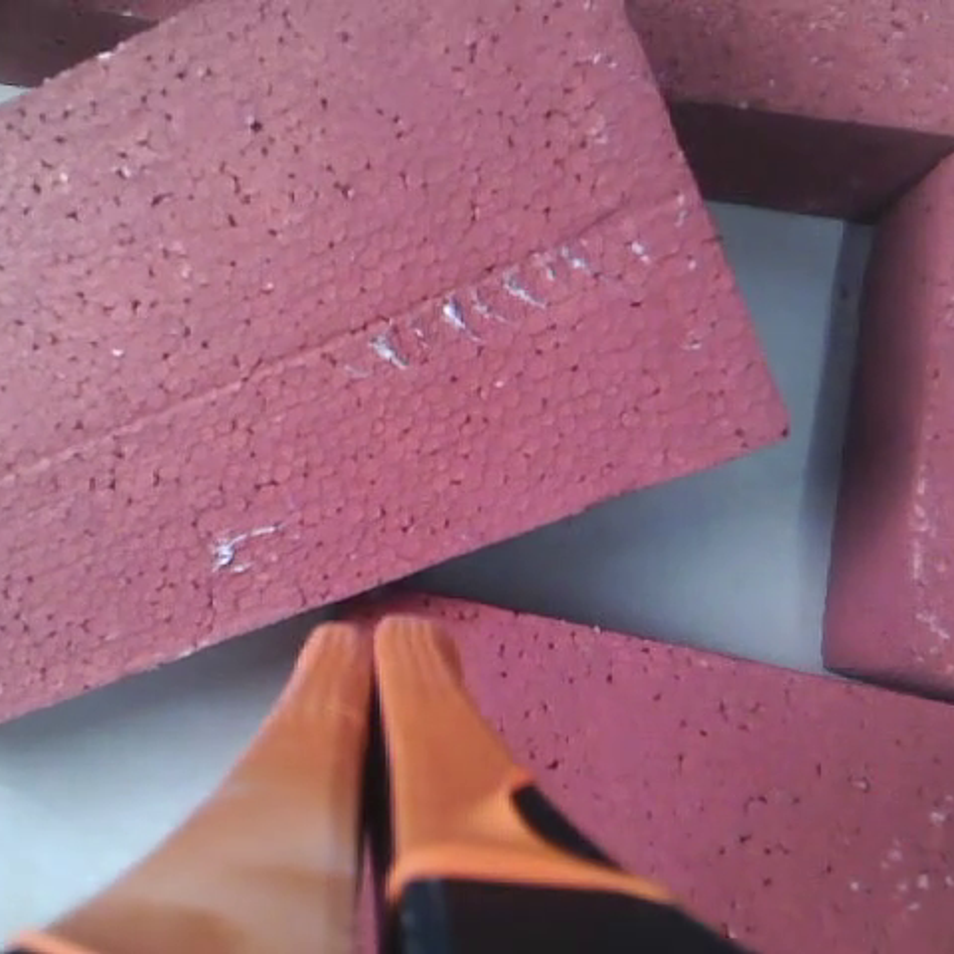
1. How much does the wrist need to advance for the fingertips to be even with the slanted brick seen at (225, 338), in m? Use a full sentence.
The fingertips would draw level with the slanted brick seen at (225, 338) after a forward move of 0.087 metres.
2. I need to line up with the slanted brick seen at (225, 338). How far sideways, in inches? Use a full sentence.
Seen from the wrist camera, the slanted brick seen at (225, 338) is offset from the fingertips by 1.2 inches to the left.
